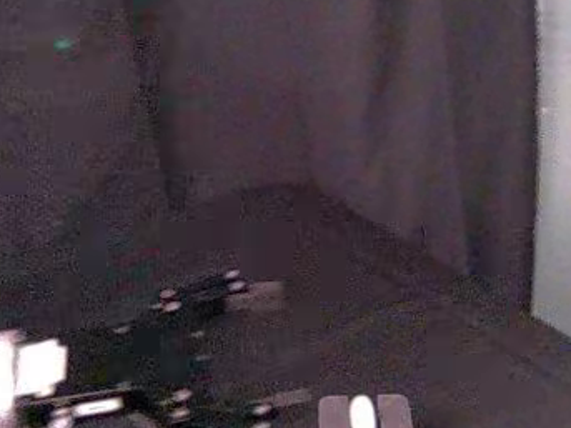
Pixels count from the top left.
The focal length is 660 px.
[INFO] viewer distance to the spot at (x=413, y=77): 84.7 centimetres.
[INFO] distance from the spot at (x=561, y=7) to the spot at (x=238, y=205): 47.4 centimetres.
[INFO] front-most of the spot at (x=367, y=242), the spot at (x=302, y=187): The spot at (x=367, y=242).
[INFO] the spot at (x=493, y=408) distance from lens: 47.0 centimetres.
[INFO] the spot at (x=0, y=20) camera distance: 67.9 centimetres.
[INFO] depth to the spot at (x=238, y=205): 84.4 centimetres.
